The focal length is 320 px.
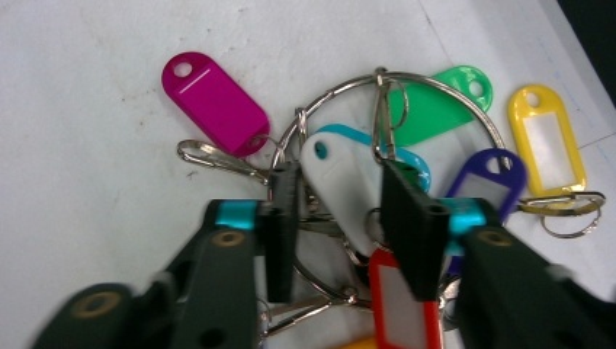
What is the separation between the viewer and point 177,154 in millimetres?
119

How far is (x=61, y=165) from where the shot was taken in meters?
0.119

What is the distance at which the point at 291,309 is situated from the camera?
0.372 feet

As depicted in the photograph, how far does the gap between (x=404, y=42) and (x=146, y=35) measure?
102 mm

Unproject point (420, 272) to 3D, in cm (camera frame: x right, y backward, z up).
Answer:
(2.5, -6.9, -2.1)

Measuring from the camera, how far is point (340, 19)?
0.125 m

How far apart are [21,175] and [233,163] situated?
0.264 ft

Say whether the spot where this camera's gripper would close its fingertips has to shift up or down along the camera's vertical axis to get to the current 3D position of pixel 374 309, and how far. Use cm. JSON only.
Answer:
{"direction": "down", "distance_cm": 3.2}

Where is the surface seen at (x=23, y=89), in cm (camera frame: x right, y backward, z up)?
(-10.9, -12.0, 3.2)

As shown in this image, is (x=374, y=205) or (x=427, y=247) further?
(x=374, y=205)

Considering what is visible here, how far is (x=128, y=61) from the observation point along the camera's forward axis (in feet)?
0.400

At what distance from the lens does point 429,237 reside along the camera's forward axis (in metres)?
0.066

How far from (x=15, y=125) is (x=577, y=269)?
0.221m

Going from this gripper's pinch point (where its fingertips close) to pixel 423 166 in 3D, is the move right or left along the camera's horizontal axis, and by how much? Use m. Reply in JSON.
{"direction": "right", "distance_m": 0.035}

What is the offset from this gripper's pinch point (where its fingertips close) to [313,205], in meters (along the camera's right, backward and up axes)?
(-0.007, -0.005, -0.005)

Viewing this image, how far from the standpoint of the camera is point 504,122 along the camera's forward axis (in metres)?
0.123

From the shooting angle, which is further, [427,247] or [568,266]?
[568,266]

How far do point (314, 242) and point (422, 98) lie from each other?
6.9cm

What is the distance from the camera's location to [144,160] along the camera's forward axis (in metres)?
0.119

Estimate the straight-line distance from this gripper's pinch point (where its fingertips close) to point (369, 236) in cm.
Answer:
2.4

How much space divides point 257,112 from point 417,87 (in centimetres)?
6.2

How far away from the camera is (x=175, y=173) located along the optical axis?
4.69 inches

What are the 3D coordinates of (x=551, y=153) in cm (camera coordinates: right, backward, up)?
(9.4, -12.1, 0.8)

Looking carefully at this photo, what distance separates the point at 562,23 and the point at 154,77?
163 mm

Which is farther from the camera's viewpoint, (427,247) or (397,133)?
(397,133)
